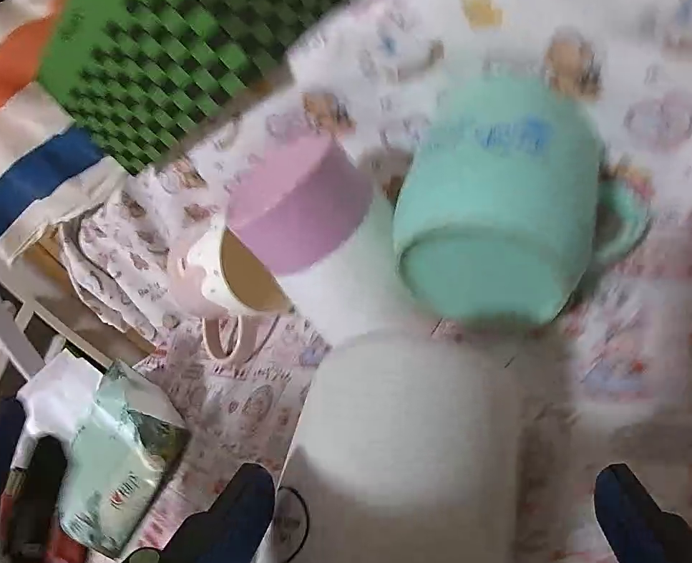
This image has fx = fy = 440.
sensor-to-spot at (680, 280) distance ... 6 inches
measured depth of the spot at (431, 421) ... 4 inches
the spot at (242, 300) z distance from camera ... 11 inches
